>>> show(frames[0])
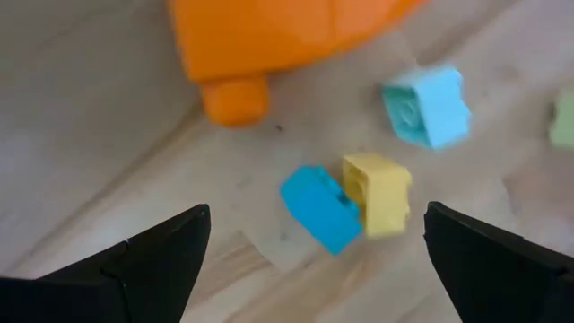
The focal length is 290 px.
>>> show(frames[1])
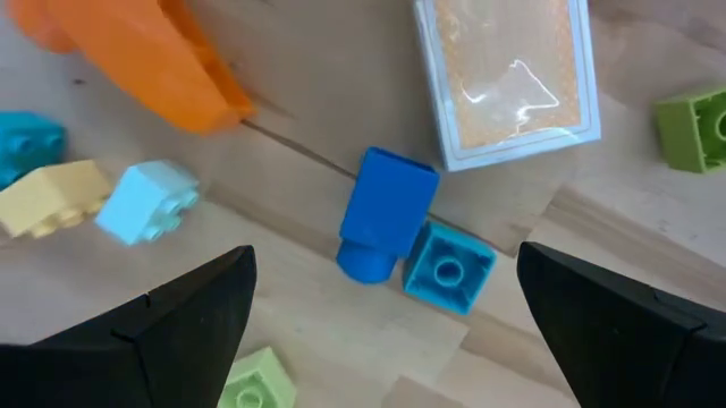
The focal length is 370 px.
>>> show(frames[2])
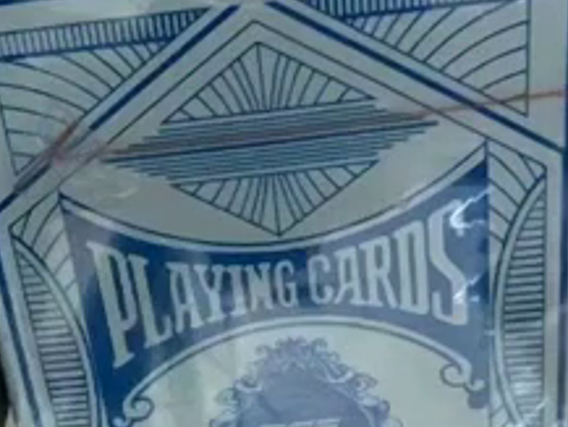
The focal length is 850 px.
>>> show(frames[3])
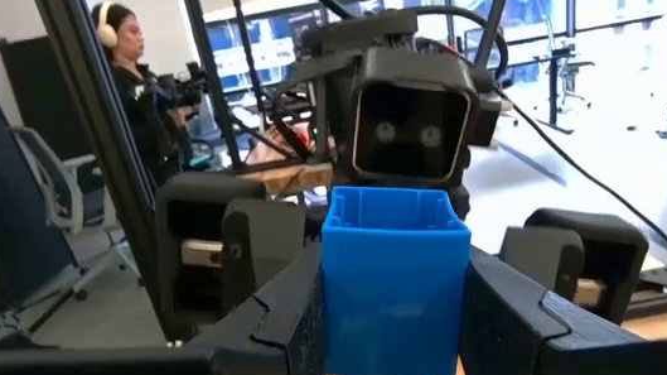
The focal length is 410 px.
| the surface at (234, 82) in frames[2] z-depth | 0.081 m |
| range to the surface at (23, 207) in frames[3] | 2.722 m |
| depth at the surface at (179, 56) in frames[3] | 3.539 m |
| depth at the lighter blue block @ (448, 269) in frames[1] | 0.171 m |
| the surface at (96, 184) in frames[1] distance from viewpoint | 0.181 m |
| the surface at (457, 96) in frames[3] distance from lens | 0.153 m |
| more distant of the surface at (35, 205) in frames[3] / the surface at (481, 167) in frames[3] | The surface at (481, 167) in frames[3] |
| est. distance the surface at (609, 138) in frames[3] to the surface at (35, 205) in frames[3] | 4.819 m |
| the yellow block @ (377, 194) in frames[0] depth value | 0.130 m |
